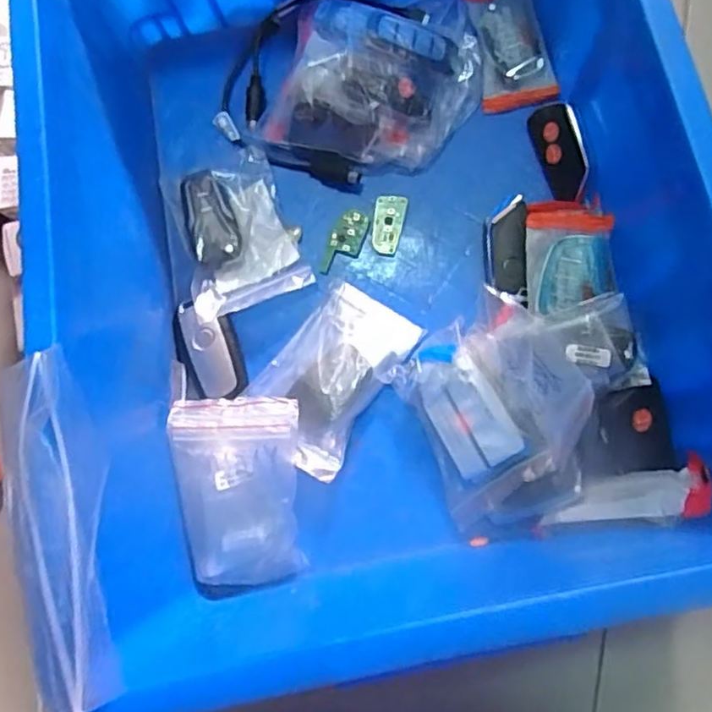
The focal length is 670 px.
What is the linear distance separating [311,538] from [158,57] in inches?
14.37

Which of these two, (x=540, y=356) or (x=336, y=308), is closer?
(x=540, y=356)

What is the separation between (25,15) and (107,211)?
4.28 inches

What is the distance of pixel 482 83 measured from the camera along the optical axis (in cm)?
45.2

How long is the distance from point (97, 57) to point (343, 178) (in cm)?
17.2

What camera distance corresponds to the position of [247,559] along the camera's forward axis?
0.427 meters

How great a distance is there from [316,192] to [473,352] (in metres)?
0.160

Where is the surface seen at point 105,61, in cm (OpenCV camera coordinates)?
(-15.9, -19.0, 41.1)

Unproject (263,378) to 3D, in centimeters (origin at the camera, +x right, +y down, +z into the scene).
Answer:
(-5.8, 1.1, 44.2)

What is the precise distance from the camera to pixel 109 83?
0.412m

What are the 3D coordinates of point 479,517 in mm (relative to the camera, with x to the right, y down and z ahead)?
(76, 94, 420)

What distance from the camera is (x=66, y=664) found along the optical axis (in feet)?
0.903

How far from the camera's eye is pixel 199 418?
412mm

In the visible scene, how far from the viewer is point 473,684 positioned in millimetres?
434

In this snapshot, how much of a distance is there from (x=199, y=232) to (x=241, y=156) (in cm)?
6.6

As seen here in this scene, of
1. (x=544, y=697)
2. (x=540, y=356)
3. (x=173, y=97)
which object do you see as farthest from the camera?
(x=173, y=97)

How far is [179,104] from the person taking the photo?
1.594ft

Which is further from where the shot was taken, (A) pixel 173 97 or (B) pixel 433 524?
(A) pixel 173 97

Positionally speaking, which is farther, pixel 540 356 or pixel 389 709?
pixel 389 709

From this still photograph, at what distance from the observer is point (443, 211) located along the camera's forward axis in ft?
1.479

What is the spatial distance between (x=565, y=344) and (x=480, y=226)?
0.349ft

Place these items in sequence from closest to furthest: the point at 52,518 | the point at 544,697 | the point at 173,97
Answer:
1. the point at 52,518
2. the point at 544,697
3. the point at 173,97

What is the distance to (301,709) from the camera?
44.3cm
